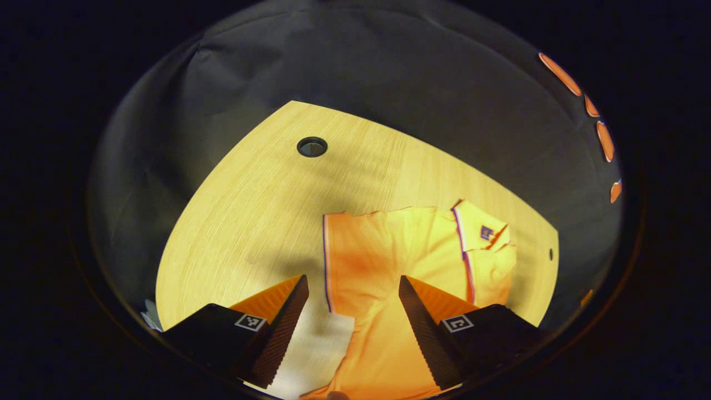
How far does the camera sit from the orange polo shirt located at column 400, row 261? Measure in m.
About 0.24 meters.
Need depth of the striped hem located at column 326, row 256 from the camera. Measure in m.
Roughly 0.23 meters.
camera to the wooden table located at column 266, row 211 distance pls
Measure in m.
About 0.24 meters from the camera.
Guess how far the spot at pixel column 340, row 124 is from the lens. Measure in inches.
I'd say 14 inches.
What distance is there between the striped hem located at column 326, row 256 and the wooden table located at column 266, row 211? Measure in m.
Estimated: 0.12 meters.
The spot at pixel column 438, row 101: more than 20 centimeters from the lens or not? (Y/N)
Y
